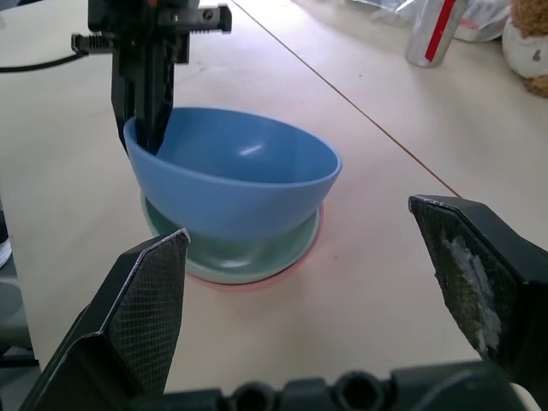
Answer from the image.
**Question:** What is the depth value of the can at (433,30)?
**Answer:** Its depth is about 42.2cm.

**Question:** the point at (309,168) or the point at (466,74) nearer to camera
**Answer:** That's the point at (309,168).

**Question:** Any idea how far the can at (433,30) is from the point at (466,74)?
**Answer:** ~8.5cm

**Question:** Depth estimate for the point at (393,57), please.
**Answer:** Close to 47.7cm.

